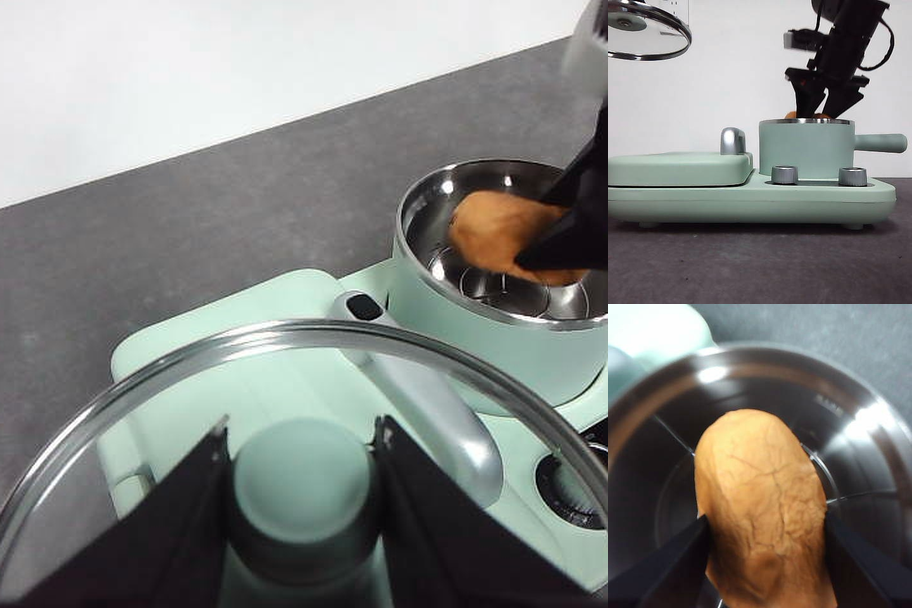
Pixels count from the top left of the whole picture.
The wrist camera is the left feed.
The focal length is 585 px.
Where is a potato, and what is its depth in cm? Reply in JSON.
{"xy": [498, 233], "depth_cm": 35.9}
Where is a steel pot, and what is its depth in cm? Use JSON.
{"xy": [511, 329], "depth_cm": 32.6}
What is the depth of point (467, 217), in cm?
37.5
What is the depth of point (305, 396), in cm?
34.8
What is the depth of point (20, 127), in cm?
57.9
